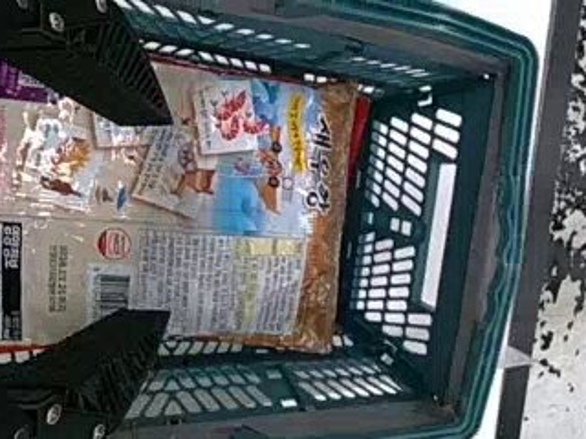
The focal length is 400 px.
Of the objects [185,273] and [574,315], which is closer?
[185,273]

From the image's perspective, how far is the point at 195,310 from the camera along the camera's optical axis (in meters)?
0.225

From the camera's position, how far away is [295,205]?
236 millimetres

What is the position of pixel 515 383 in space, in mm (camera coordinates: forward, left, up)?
(1490, -858, -633)

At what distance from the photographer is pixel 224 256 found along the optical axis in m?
0.226

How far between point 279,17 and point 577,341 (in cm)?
191.3

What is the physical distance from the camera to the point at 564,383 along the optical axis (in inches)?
62.10

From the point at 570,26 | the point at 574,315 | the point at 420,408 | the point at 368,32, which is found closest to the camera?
the point at 368,32

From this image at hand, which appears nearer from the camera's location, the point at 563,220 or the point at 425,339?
the point at 425,339

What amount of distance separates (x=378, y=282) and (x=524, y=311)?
56.35 inches

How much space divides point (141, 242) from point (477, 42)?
0.626ft

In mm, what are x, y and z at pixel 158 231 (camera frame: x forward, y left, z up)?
(215, 72, -6)

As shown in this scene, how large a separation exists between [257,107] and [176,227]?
0.080m

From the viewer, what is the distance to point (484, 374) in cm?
19.7

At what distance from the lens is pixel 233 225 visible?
22.5 centimetres

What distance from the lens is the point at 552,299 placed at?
148.6 cm

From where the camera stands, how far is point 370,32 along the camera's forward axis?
0.170 meters
